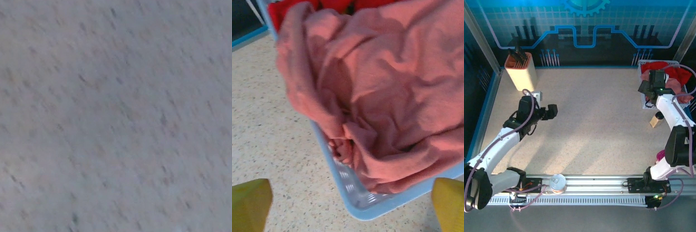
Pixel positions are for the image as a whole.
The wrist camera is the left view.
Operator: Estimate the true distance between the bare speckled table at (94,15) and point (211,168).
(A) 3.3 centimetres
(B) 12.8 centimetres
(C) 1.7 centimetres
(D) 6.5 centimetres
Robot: B
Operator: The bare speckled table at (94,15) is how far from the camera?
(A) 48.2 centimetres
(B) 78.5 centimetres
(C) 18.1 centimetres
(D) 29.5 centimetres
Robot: D
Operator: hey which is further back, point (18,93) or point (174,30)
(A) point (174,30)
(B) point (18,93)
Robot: A
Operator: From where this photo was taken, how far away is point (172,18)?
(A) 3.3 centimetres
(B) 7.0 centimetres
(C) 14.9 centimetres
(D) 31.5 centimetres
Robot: D
